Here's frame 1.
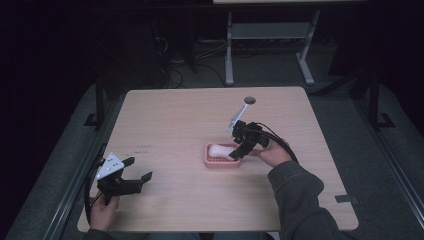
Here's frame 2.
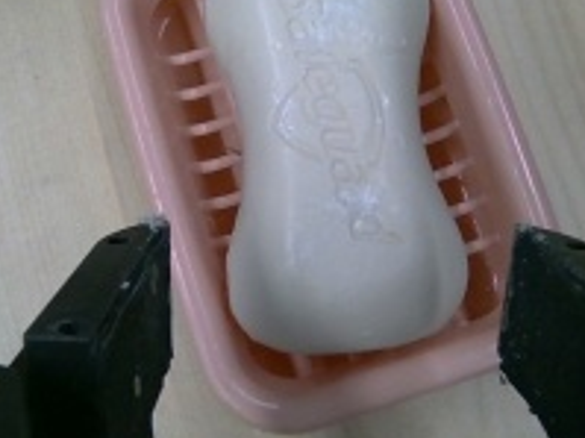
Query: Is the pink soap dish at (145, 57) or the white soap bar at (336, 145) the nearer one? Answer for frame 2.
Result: white soap bar
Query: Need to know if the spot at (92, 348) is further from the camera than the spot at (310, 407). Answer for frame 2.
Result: no
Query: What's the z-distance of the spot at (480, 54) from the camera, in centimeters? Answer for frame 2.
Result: 15.0
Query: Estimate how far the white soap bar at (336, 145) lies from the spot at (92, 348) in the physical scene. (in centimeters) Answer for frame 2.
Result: 7.4
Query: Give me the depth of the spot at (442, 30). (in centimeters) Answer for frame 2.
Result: 15.4
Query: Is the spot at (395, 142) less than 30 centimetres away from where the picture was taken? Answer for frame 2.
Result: yes
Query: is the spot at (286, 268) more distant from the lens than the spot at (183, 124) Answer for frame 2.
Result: no
